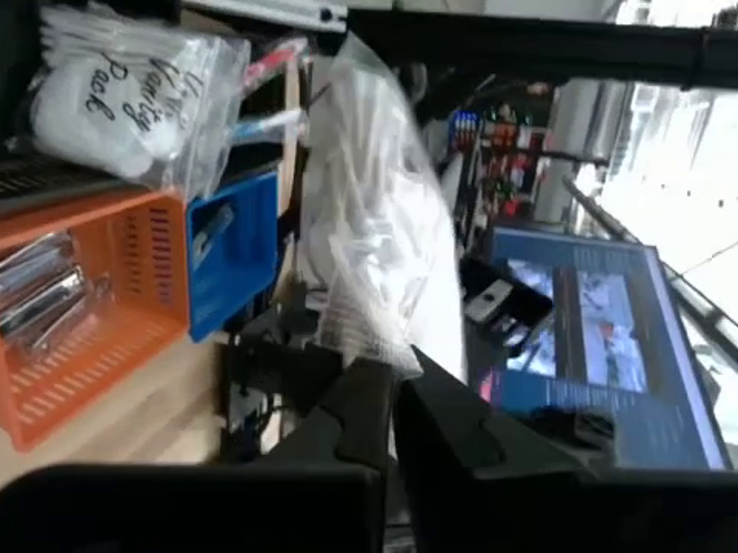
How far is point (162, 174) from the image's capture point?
11.04 inches

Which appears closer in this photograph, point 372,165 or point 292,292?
point 372,165

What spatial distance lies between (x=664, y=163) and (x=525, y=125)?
1.025 metres

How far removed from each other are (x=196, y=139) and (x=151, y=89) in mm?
34

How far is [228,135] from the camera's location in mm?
300

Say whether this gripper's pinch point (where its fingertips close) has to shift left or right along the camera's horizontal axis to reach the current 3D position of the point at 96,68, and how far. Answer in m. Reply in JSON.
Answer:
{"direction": "left", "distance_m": 0.152}

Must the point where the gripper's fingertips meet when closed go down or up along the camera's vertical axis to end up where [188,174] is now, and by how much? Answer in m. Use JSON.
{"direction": "up", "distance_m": 0.078}

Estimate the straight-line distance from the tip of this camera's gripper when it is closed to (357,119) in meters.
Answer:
0.056

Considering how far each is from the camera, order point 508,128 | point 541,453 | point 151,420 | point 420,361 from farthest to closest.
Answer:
1. point 508,128
2. point 151,420
3. point 420,361
4. point 541,453

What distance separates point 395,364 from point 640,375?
3.288ft

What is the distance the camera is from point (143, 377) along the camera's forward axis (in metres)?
0.421

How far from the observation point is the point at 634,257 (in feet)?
4.145

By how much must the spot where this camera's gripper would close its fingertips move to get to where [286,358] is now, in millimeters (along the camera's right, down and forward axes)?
(-98, 74, 450)

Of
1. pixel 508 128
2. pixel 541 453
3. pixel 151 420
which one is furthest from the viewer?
pixel 508 128

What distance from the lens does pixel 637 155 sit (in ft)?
12.716

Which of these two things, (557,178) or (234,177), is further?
(557,178)

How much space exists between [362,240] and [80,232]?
0.283 m

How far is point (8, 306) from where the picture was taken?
0.270m

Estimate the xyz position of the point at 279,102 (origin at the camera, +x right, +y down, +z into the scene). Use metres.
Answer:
(-0.084, -0.161, 0.459)

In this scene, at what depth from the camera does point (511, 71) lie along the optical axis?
408 mm

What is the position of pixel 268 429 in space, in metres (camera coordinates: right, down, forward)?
(-0.138, 0.209, 0.676)

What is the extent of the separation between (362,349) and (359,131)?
4.9 cm

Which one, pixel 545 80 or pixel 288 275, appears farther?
pixel 288 275

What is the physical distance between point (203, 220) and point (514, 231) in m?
1.050

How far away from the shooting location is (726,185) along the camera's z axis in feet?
11.027

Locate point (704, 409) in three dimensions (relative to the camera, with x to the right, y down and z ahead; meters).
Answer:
(0.575, 0.229, 0.883)

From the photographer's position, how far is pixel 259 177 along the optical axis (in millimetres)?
440
